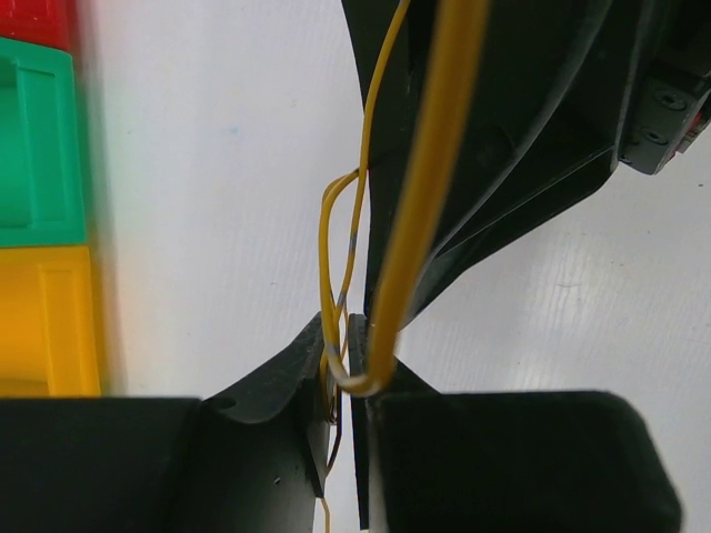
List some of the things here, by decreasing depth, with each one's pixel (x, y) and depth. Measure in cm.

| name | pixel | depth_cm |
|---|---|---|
| yellow plastic bin | [48, 347] | 27.6 |
| green plastic bin | [41, 203] | 26.6 |

